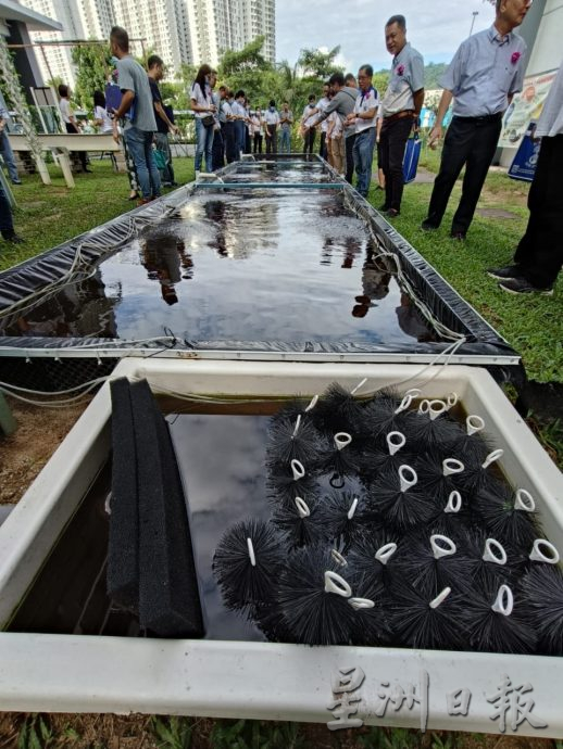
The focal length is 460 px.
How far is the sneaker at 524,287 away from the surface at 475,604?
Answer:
6 ft.
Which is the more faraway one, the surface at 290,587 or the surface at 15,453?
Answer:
The surface at 15,453.
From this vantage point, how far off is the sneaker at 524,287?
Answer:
7 ft.
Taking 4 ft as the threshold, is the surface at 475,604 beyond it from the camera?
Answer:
No.
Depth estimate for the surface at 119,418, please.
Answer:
4 ft.
